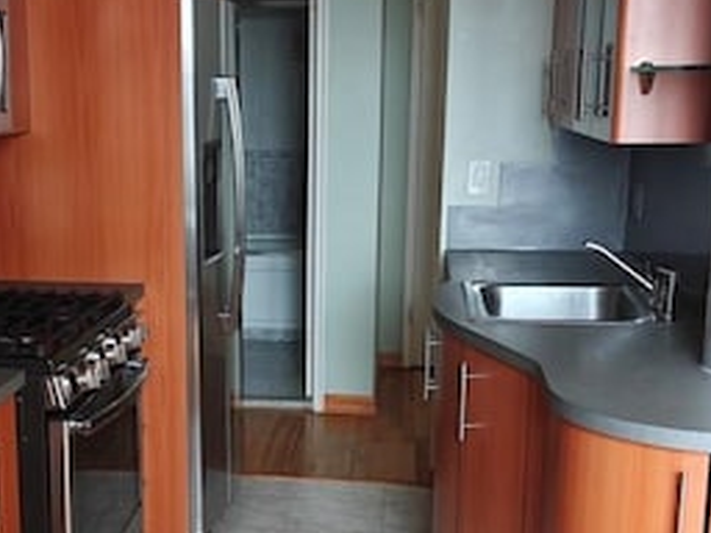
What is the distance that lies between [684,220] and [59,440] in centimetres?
184

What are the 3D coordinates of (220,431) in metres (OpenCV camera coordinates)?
(-0.46, 0.57, 4.04)

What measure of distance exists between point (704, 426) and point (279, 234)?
16.4ft

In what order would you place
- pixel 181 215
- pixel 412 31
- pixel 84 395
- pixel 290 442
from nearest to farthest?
pixel 84 395, pixel 181 215, pixel 290 442, pixel 412 31

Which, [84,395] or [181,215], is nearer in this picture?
[84,395]

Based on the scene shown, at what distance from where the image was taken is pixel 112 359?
3010 millimetres

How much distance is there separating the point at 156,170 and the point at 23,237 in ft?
1.53

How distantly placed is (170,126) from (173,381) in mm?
775

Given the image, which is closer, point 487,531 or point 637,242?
point 487,531

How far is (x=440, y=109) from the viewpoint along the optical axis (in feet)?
20.5

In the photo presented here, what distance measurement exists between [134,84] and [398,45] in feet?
9.74

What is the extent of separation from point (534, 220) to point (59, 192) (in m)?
1.67

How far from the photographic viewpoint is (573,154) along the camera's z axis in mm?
4261

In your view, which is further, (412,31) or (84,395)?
(412,31)

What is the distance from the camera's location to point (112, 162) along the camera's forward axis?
11.7 ft

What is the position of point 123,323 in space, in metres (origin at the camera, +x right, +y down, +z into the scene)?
(-0.63, 0.15, 3.21)

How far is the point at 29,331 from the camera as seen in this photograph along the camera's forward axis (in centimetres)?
276

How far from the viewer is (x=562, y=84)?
3.88 meters

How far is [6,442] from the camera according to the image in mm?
2495

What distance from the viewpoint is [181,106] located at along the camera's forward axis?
3539mm

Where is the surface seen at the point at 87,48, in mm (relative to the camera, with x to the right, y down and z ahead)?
(-796, -643, 3543)

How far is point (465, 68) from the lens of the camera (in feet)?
14.0

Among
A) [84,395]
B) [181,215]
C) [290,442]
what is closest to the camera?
[84,395]
